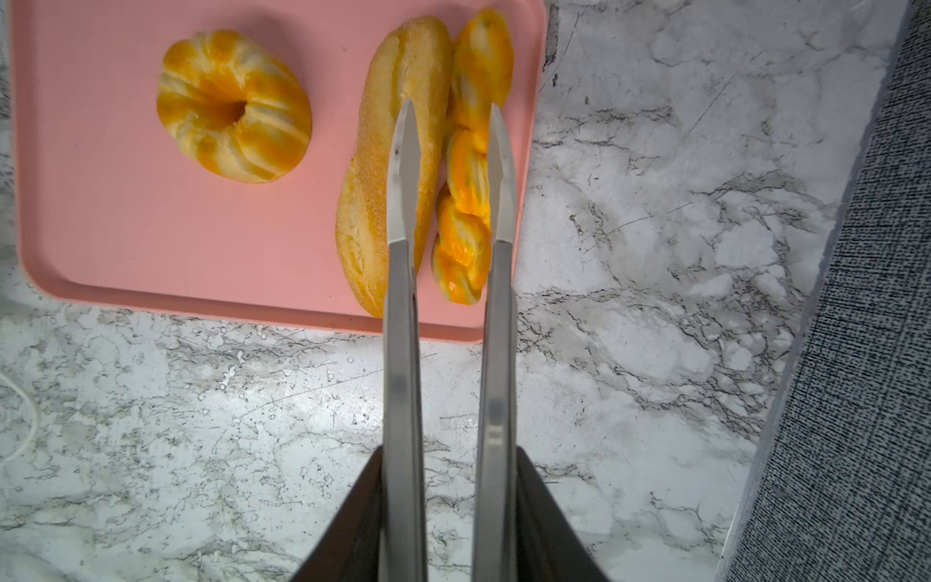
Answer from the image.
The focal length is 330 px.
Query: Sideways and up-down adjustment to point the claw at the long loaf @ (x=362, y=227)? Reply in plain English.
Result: Just 0.057 metres left and 0.018 metres up.
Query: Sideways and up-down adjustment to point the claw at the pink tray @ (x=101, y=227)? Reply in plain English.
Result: Just 0.274 metres left and 0.007 metres up.
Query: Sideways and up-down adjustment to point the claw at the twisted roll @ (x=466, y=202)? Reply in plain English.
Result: Just 0.014 metres right and 0.027 metres up.
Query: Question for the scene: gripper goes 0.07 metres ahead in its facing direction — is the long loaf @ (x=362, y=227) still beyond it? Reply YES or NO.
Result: YES
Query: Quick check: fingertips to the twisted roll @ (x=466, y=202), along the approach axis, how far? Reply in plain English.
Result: Approximately 0.179 metres.
